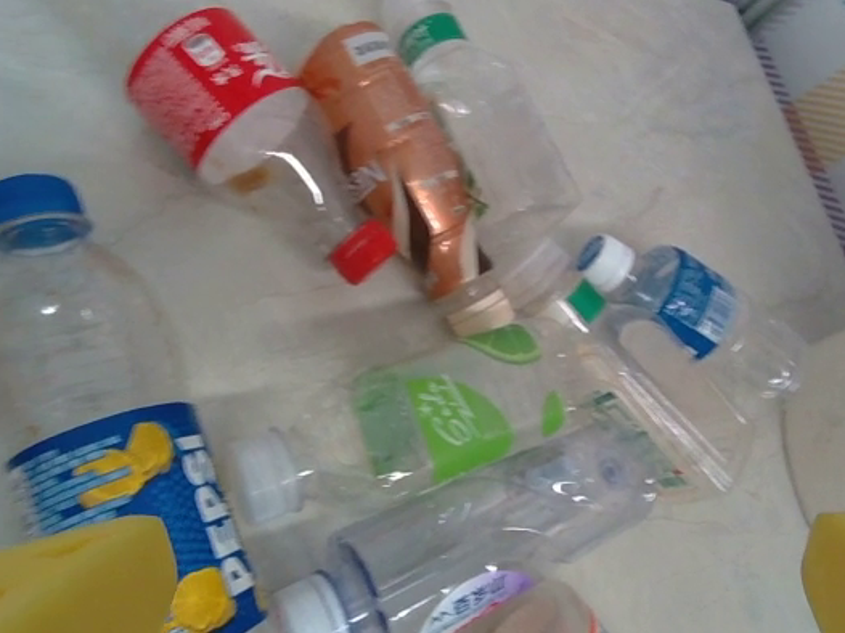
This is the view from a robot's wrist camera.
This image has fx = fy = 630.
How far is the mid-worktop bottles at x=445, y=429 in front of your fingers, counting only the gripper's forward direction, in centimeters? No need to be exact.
Approx. 14 centimeters.
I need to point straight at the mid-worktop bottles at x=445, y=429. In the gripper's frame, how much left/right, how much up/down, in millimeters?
Go 15 millimeters left and 80 millimeters down.
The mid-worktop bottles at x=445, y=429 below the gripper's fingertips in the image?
No.
